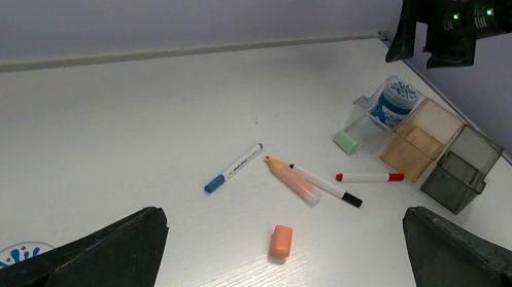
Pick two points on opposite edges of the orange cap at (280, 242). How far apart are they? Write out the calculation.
Actual span ≈ 4.1 cm
Opposite edges: (279, 257), (283, 225)
Span in pixels = √((283 − 279)² + (257 − 225)²) = 32 px
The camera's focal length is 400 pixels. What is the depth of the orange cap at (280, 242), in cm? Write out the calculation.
Depth = focal length × actual span / span in pixels = 400 × 4.1 / 32 = 51.2 cm
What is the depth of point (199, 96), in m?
0.65
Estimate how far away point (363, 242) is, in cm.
55.7
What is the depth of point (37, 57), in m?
0.62
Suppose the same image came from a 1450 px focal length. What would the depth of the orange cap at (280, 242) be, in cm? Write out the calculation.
Depth = focal length × actual span / span in pixels = 1450 × 4.1 / 32 = 185.8 cm
